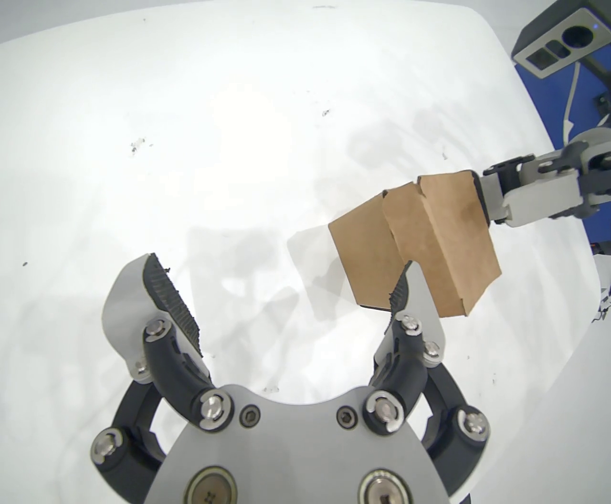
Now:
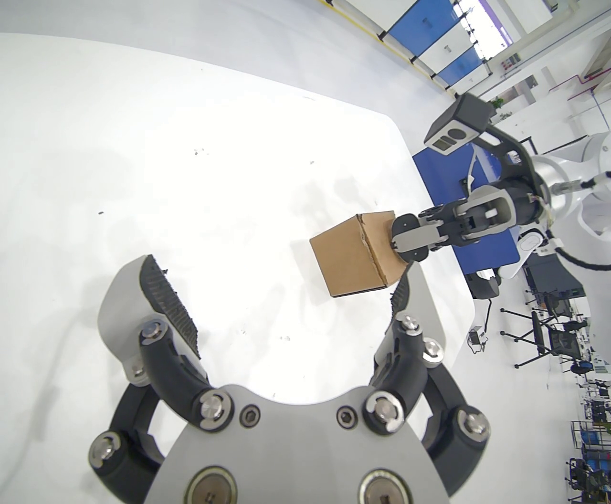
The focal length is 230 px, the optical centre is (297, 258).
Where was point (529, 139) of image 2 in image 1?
out of view
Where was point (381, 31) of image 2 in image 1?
out of view
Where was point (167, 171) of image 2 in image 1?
[95, 184]
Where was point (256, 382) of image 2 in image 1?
hidden
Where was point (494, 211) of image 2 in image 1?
out of view
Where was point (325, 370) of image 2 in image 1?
hidden
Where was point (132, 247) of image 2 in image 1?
[60, 295]
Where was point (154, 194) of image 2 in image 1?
[81, 221]
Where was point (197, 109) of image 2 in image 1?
[137, 80]
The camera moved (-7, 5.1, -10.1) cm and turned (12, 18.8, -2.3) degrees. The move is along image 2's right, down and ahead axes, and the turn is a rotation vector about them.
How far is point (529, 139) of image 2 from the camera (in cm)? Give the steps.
In image 1: out of view, so can't triangulate
Depth ≈ 283.9 cm
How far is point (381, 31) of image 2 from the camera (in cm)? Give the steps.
In image 1: out of view, so can't triangulate
Depth ≈ 327.1 cm
